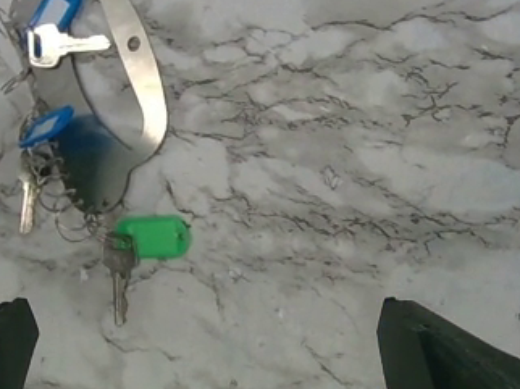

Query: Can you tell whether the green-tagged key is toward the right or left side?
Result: left
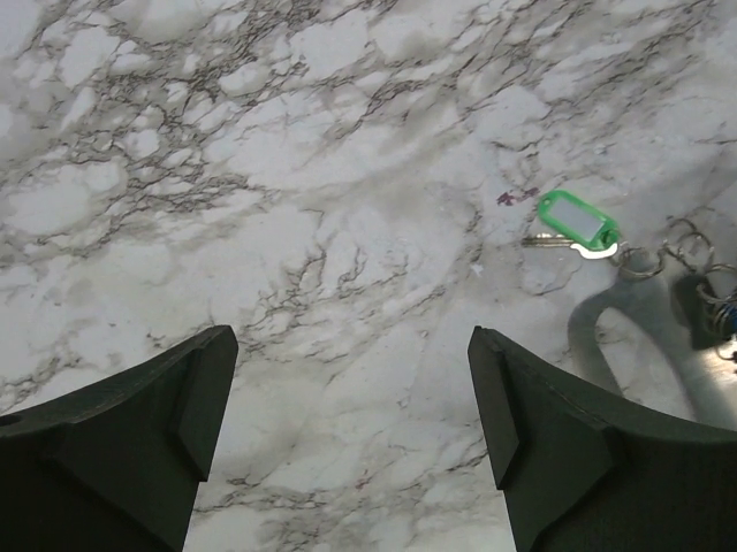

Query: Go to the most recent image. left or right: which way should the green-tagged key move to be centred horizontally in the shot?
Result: left
